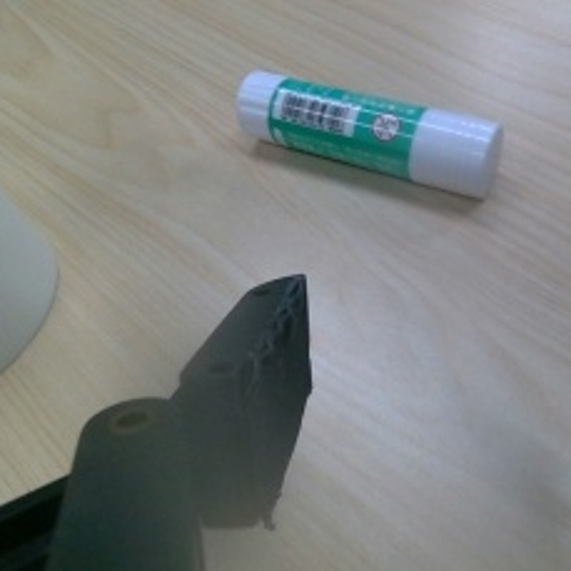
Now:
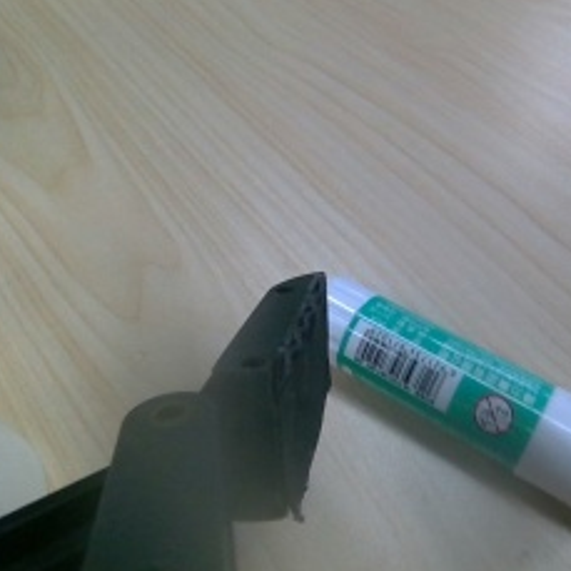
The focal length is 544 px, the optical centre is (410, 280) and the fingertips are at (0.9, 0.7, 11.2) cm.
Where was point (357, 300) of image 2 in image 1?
[275, 79]
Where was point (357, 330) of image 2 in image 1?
[278, 100]
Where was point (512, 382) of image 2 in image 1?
[397, 110]
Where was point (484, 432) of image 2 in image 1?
[379, 140]
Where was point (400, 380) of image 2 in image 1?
[316, 122]
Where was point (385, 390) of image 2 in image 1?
[310, 141]
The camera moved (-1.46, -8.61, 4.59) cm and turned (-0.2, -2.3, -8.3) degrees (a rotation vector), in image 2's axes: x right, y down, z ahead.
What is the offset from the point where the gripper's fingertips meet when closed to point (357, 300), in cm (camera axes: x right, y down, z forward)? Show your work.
Match in image 1: (275, 79)
Lens distortion: small
Without the rotation = (275, 79) rotated by (0.2, 2.3, 8.3) degrees = (328, 63)
Disparity in y = 63 - 300 = -237 px
Pixels from centre = 63 - 280 = -217 px
Depth = (focal length × move down - pixels from centre × move ahead) / disparity = (544 × (-8.61) - (-217) × 4.59) / (-237) = (-4683.84 - (-996.03)) / (-237) = -3687.81 / (-237) = 15.6 cm
Right of the camera = (x - centre x) × depth / focal length = (357 - 410) × 15.6 / 544 = -1.5 cm
Down from the camera = (y - centre y) × depth / focal length = (300 - 280) × 15.6 / 544 = 0.6 cm
From the fingertips = (right, down, depth) - fingertips = (-1.5, 0.6, 15.6) - (0.9, 0.7, 11.2) = (-2.4, -0.1, 4.4) cm
Would closing now pinch that exact spot? no
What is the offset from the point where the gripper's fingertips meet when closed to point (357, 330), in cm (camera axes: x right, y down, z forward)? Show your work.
Match in image 1: (278, 100)
Lens distortion: small
Without the rotation = (278, 100) rotated by (0.2, 2.3, 8.3) degrees = (328, 84)
Disparity in y = 84 - 330 = -246 px
Pixels from centre = 84 - 280 = -196 px
Depth = (focal length × move down - pixels from centre × move ahead) / disparity = (544 × (-8.61) - (-196) × 4.59) / (-246) = (-4683.84 - (-899.64)) / (-246) = -3784.2 / (-246) = 15.4 cm
Right of the camera = (x - centre x) × depth / focal length = (357 - 410) × 15.4 / 544 = -1.5 cm
Down from the camera = (y - centre y) × depth / focal length = (330 - 280) × 15.4 / 544 = 1.4 cm
From the fingertips = (right, down, depth) - fingertips = (-1.5, 1.4, 15.4) - (0.9, 0.7, 11.2) = (-2.4, 0.7, 4.2) cm
Would closing now pinch that exact spot? no
